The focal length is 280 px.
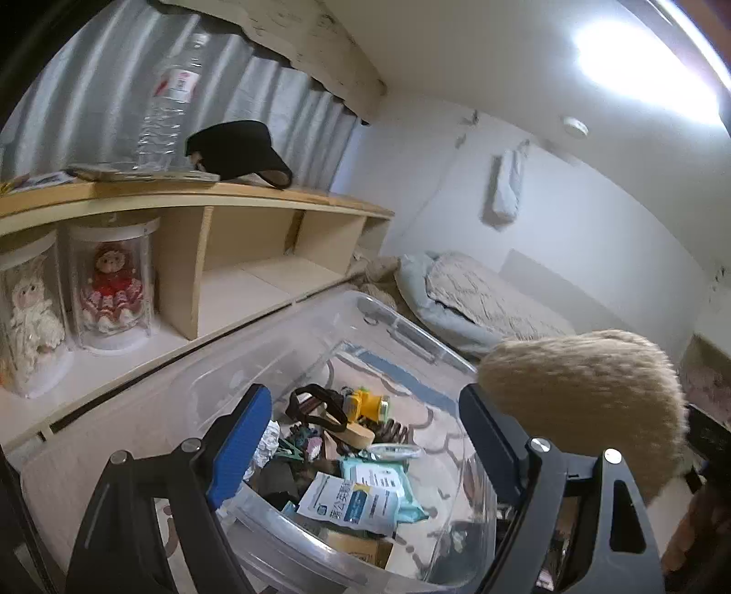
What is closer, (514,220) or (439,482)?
(439,482)

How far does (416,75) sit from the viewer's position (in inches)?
33.42

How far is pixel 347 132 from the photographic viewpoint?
42.99 inches

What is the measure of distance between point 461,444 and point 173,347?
0.59 metres

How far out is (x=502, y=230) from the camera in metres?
1.10

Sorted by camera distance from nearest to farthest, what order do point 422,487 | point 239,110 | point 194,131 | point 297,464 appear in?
1. point 297,464
2. point 422,487
3. point 194,131
4. point 239,110

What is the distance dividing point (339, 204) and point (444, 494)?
2.368 feet

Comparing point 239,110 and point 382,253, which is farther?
point 382,253

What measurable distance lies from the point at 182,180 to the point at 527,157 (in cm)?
129.7

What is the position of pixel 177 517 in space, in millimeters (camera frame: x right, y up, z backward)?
(-46, -51, -44)

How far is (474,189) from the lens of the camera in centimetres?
109.8

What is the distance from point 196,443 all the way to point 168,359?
432 millimetres

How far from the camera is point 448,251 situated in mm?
1139

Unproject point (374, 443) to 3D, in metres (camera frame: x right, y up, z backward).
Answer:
(0.018, -0.209, -0.417)

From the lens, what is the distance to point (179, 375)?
1.294ft

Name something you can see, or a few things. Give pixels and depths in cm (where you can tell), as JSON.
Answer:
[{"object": "black visor cap", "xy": [238, 152], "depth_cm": 38.7}, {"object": "clear plastic bin", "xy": [292, 347]}, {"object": "long wooden shelf", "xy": [256, 196], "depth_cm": 43.0}, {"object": "water bottle", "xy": [168, 100]}, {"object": "yellow headlamp", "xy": [365, 402], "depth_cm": 43.8}]

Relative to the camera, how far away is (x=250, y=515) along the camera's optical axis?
113 millimetres

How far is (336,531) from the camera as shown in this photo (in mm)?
201
